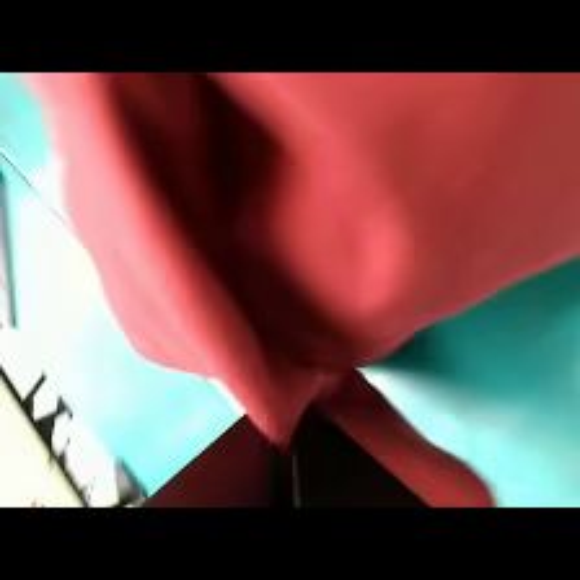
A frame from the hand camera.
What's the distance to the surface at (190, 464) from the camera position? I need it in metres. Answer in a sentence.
The surface at (190, 464) lies at roughly 0.119 m from the camera.
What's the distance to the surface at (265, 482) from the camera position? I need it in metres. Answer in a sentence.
The surface at (265, 482) lies at roughly 0.113 m from the camera.
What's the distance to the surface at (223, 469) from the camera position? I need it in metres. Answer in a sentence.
The surface at (223, 469) lies at roughly 0.116 m from the camera.
